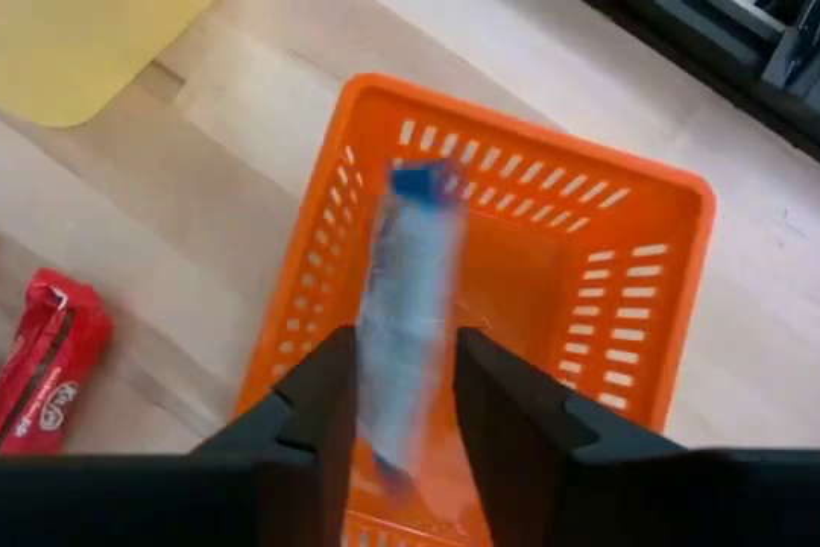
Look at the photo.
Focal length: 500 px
the orange basket @ column 571, row 289 left-right relation to gripper	Right
the orange basket @ column 571, row 289 depth from viewpoint	18.8 cm
